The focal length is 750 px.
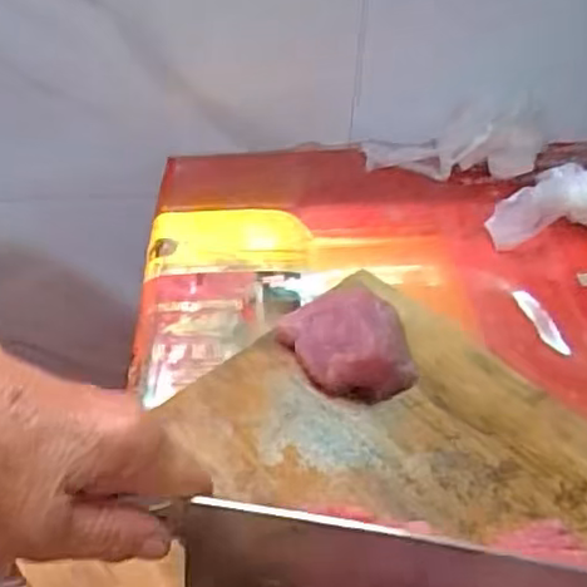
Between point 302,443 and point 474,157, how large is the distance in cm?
32.3

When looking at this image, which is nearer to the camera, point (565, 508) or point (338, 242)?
point (565, 508)

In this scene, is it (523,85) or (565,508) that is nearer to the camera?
(565,508)

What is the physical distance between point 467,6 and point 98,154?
1.151ft

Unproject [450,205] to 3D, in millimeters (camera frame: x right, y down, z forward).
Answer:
(129, -77, 653)

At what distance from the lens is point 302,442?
0.463 m

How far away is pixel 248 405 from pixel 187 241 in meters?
0.183

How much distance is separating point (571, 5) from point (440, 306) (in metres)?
0.280

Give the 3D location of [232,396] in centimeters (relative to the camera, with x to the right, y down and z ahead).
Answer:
(-4.0, 6.3, 48.2)

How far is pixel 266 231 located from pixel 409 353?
0.182m

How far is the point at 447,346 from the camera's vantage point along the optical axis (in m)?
0.518

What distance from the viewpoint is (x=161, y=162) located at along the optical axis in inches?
27.58

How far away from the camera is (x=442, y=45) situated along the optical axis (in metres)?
0.653

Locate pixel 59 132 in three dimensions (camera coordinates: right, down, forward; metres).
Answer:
(-0.217, -0.149, 0.663)

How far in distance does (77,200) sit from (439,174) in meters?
0.343

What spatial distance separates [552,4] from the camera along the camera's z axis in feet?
2.046

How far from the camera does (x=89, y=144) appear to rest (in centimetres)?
67.5

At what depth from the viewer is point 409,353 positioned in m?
0.496

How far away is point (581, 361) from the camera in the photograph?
20.84 inches

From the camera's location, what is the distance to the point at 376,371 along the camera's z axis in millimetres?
476
